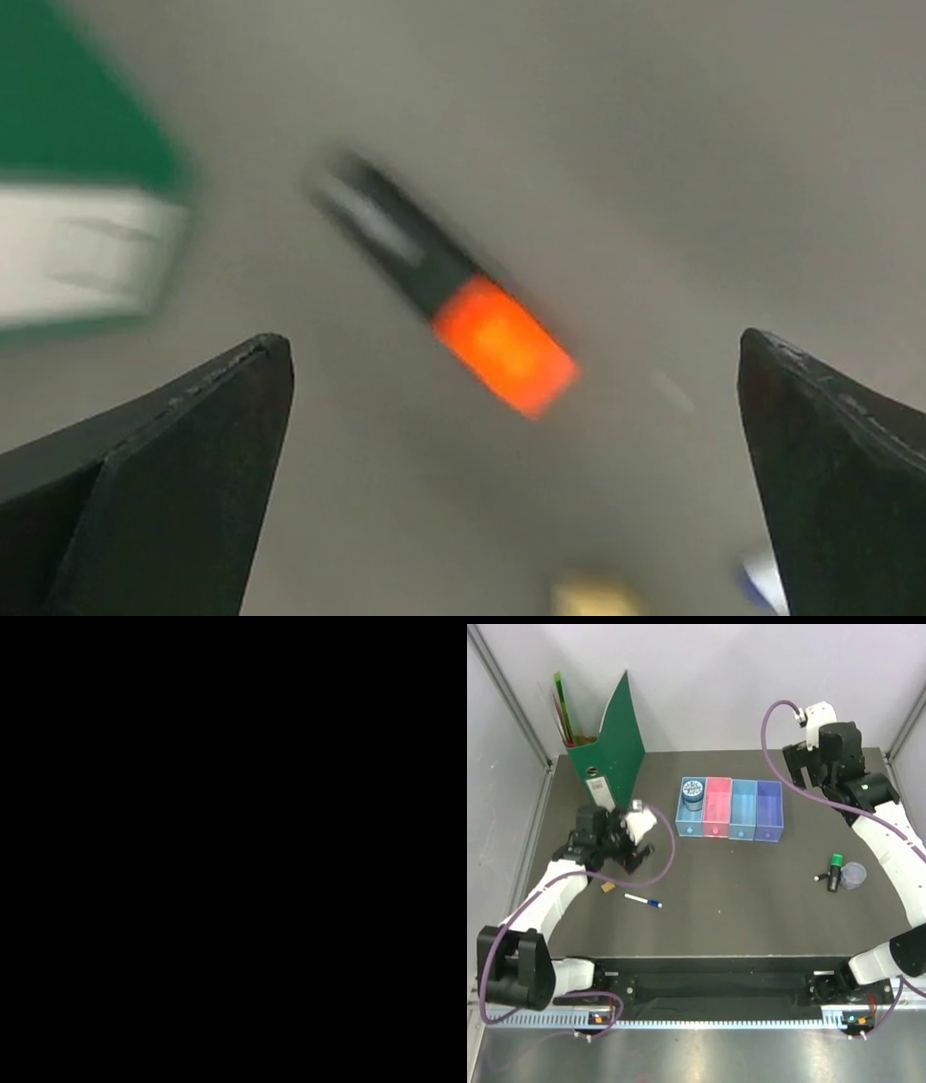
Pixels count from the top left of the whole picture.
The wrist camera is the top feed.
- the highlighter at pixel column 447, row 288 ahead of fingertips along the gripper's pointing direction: 3.1 inches
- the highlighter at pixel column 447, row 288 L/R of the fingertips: left
